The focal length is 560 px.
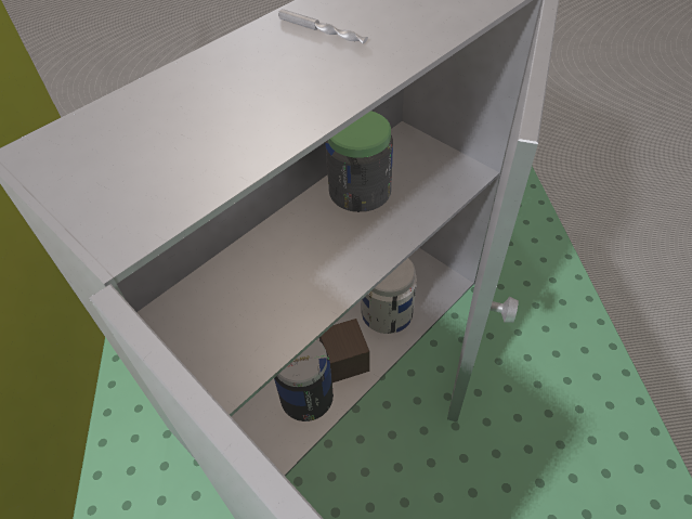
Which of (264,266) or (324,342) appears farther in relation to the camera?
(324,342)

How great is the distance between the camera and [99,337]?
1.345m

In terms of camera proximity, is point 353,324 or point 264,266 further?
point 353,324

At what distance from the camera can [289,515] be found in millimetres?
243

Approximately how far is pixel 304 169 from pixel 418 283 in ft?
1.038

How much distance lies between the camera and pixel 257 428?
2.510ft

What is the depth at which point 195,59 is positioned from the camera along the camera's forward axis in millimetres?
475

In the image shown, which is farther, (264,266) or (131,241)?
(264,266)

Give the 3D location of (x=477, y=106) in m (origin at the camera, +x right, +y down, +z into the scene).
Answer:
(0.160, -0.187, 0.682)

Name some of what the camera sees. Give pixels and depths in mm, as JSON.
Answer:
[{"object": "jar", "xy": [391, 300], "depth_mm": 779}, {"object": "block", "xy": [347, 350], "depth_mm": 771}]

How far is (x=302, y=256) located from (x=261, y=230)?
0.066 metres

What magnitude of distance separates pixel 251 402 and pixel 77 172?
0.481m

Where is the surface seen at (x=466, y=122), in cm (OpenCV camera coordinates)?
(15.3, -17.4, 71.0)

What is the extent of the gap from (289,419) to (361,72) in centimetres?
49.6

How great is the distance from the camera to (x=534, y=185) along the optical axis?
3.447ft

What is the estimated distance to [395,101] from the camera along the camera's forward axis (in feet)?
2.478

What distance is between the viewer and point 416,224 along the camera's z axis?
0.668m

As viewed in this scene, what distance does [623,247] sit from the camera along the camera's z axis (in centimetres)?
216.2
